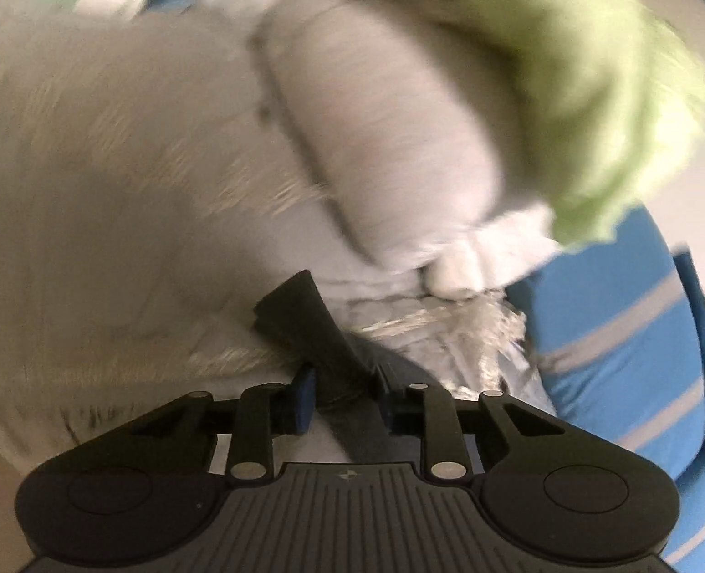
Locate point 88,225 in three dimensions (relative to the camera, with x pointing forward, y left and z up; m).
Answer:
(0.148, 0.151, 0.036)

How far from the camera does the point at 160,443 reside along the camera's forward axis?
0.202 ft

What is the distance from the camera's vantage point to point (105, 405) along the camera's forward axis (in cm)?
12.2

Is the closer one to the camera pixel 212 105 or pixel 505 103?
pixel 505 103

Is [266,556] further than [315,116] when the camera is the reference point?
No

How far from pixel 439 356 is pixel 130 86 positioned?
346 millimetres

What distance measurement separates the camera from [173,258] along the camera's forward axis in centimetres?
18.4

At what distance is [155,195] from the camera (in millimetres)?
183

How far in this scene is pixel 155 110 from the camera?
0.626 feet

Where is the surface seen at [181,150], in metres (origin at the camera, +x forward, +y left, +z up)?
(0.201, 0.120, 0.096)

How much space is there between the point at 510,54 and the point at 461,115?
2.30 inches

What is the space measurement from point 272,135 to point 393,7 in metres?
0.152

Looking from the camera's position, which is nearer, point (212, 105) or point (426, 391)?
point (426, 391)

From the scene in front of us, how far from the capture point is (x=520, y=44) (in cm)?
14.5

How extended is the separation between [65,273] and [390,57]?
0.253 metres

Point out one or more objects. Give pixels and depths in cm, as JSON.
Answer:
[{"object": "dark sleeve", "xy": [305, 318], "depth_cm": 15.9}]

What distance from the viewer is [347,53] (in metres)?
0.216

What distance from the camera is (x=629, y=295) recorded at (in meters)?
0.407
